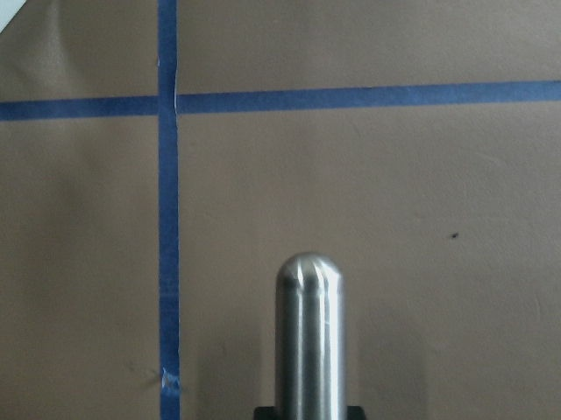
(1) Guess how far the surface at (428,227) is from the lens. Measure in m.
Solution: About 0.192 m.
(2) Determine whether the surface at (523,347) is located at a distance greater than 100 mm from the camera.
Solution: yes
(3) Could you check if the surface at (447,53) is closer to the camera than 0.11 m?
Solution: no
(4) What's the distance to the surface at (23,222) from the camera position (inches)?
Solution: Close to 8.0 in.
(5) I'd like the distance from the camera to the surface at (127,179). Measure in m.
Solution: Depth: 0.201 m.
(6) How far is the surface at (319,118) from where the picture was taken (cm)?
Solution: About 19.7 cm.
